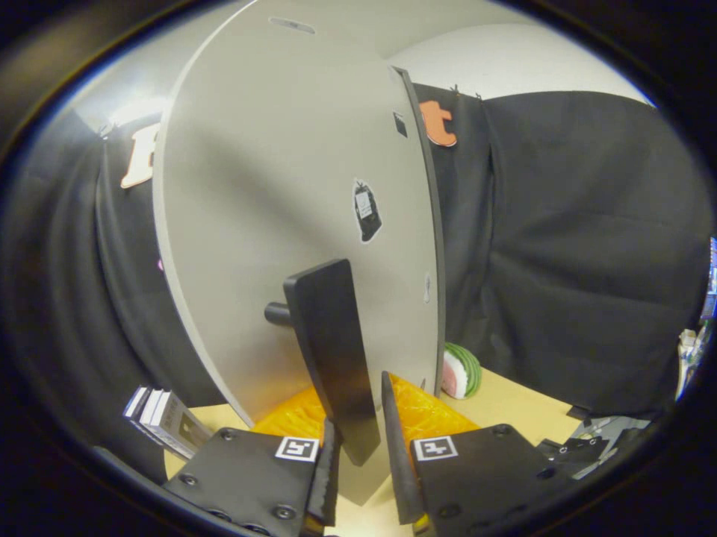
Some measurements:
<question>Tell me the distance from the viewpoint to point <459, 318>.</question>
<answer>104.7 cm</answer>
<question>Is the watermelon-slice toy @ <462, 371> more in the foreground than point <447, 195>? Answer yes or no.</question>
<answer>yes</answer>
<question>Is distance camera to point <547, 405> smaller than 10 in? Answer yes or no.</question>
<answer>no</answer>
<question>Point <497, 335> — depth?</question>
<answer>106.5 cm</answer>
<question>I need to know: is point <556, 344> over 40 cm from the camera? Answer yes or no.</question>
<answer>yes</answer>
